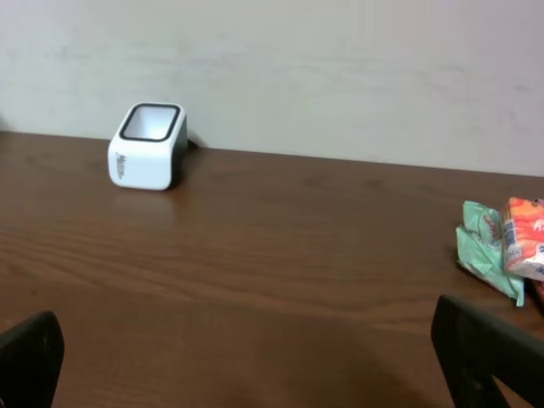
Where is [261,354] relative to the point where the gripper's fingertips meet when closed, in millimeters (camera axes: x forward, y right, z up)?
(190, 0, -82)

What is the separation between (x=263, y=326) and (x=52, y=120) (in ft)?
1.856

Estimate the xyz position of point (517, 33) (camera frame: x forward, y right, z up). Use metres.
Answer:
(0.522, 0.328, 0.229)

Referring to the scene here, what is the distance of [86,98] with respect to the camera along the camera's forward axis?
0.604 meters

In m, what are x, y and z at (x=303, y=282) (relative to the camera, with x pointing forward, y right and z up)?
(0.358, 0.029, -0.076)

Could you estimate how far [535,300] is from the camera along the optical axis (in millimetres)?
363

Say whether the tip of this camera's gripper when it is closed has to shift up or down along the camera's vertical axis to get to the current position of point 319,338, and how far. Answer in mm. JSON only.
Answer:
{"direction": "down", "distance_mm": 75}

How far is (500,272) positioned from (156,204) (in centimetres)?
37.8

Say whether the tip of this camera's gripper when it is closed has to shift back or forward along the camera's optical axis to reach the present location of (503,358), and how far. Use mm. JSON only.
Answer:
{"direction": "back", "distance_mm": 20}

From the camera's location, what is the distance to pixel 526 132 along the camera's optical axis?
58.3 centimetres

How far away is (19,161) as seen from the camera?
543mm

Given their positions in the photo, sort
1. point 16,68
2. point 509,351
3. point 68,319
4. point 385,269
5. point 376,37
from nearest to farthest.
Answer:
point 509,351
point 68,319
point 385,269
point 376,37
point 16,68

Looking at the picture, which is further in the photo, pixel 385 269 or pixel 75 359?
pixel 385 269

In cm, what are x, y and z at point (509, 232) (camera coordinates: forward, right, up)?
(35.7, 21.7, -2.7)

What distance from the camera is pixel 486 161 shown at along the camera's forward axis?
609mm

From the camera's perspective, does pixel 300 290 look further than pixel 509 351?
Yes

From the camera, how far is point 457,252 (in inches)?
16.65

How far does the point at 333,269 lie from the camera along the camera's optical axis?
380mm

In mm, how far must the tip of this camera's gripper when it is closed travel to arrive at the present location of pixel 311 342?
222

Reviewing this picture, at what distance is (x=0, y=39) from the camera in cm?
56.5

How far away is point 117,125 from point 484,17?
0.576m

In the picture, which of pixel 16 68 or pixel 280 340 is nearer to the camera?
pixel 280 340

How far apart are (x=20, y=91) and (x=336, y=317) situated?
0.646 meters

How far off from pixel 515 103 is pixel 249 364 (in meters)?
0.539

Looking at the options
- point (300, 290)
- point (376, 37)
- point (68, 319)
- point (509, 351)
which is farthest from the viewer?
point (376, 37)

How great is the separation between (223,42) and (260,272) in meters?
0.365

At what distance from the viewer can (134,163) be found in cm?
47.1
